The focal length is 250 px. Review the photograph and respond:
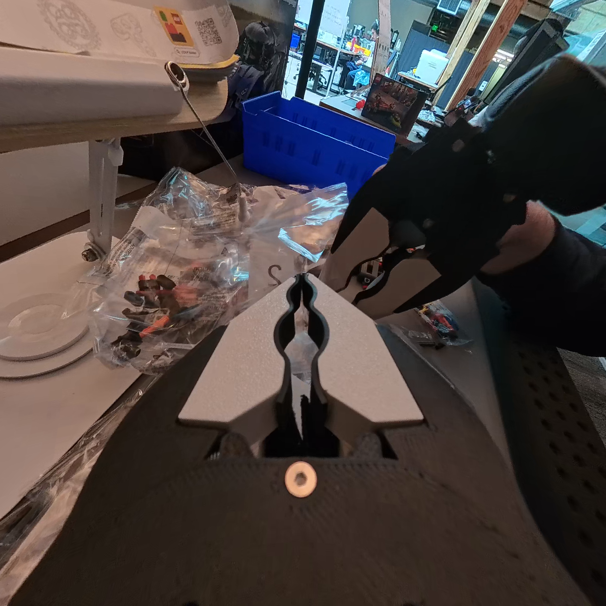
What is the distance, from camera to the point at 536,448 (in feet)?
0.75

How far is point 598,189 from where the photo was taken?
0.07m

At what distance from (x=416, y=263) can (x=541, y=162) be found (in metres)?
0.10

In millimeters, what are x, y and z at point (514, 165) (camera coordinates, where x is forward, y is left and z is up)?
(79, -65, 42)

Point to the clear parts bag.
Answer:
(183,262)

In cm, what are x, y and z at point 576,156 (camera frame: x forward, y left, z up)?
(7.0, -7.5, 4.0)

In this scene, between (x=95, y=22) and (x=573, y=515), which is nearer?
(x=95, y=22)

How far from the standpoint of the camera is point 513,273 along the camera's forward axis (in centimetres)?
26.2

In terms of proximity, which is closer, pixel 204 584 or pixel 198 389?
pixel 204 584

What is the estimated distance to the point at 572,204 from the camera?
78mm

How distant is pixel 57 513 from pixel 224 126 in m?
0.53

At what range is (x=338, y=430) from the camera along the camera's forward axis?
7.4cm

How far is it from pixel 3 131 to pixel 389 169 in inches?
7.02

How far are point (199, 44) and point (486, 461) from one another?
0.785 ft

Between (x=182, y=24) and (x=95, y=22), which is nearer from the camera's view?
(x=95, y=22)

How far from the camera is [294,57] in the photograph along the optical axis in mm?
3676

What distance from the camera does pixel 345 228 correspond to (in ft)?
0.57

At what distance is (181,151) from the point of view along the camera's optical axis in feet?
1.26
